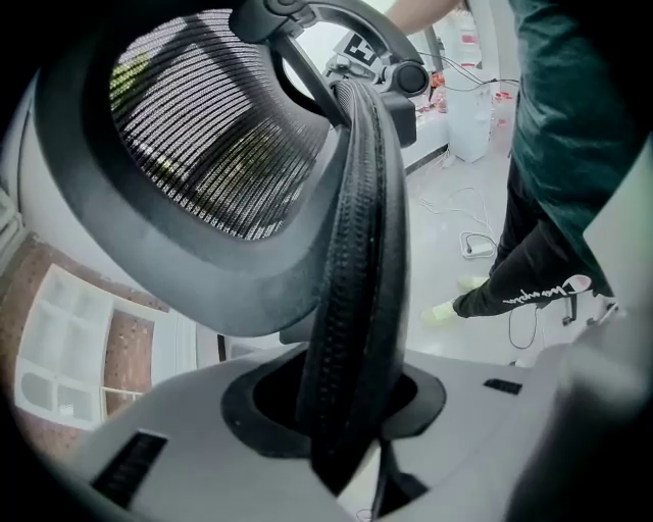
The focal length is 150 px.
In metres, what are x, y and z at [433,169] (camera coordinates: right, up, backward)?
(0.949, 0.837, -1.107)

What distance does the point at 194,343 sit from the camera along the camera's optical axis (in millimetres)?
821

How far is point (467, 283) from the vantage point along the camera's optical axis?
2.536ft

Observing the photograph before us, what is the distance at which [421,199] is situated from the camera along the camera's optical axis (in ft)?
3.534

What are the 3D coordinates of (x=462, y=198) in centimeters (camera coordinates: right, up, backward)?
(102.5, 48.7, -89.8)

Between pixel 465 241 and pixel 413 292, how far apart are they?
19.65 inches

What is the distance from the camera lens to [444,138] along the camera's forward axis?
0.981m

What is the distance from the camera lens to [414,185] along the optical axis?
3.777 ft

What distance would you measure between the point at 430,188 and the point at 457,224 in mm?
406

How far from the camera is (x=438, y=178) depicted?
105.6 cm

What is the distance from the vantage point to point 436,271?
35.71 inches

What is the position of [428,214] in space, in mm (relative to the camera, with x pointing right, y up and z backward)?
(756, 360, -1017)

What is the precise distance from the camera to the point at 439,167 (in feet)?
3.552

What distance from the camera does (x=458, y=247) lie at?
848 mm

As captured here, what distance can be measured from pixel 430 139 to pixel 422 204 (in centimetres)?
65.8

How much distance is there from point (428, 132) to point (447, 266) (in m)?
1.158
